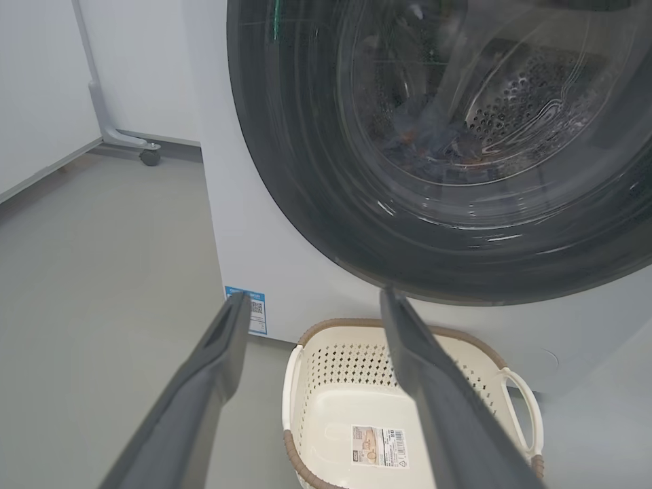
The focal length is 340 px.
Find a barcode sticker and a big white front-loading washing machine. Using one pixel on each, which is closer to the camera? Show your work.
Barcode sticker: pixel (379, 445), depth: about 47.6 cm
Big white front-loading washing machine: pixel (536, 158), depth: about 35.8 cm
Compare the depths: 35.8 < 47.6
Answer: big white front-loading washing machine
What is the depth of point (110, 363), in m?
0.544
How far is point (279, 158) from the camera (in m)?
0.352
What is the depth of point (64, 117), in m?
0.820
